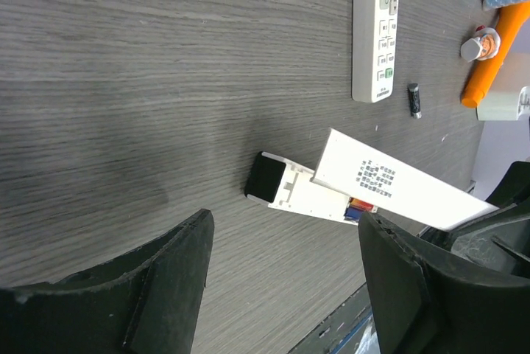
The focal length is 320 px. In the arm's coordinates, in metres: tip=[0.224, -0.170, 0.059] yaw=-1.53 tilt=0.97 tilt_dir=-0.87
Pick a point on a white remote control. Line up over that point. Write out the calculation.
White remote control: at (374, 59)
Going straight down, the gripper lands at: (223, 190)
Offset right in the image ≈ 0.125 m
Offset up in the image ≈ 0.072 m
Image right, in the arm's axes = (cos(yaw), sin(yaw)) = (cos(-1.53), sin(-1.53)) = (0.041, -0.999)
Image up, in the arm's axes = (-sin(yaw), cos(yaw)) = (0.999, 0.041)
Move = offset right × image right + offset up × image up = 0.125 × (0.041, -0.999) + 0.072 × (0.999, 0.041) = (0.077, -0.122) m
Goal = tip + move = (0.224, -0.170) + (0.077, -0.122) = (0.301, -0.292) m
Distance to move = √(0.077² + (-0.122)²) = 0.144 m
Lined up before the move (within 0.02 m)? 0.144 ≥ 0.02, so no
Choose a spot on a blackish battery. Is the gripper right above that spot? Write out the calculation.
Blackish battery: at (413, 86)
Going straight down, the gripper lands at: (223, 190)
Offset right in the image ≈ 0.243 m
Offset up in the image ≈ 0.047 m
Image right, in the arm's axes = (cos(yaw), sin(yaw)) = (cos(-1.53), sin(-1.53)) = (0.041, -0.999)
Image up, in the arm's axes = (-sin(yaw), cos(yaw)) = (0.999, 0.041)
Move = offset right × image right + offset up × image up = 0.243 × (0.041, -0.999) + 0.047 × (0.999, 0.041) = (0.057, -0.241) m
Goal = tip + move = (0.224, -0.170) + (0.057, -0.241) = (0.281, -0.411) m
Distance to move = √(0.057² + (-0.241)²) = 0.248 m
Lined up (within 0.02 m)? 0.248 ≥ 0.02, so no
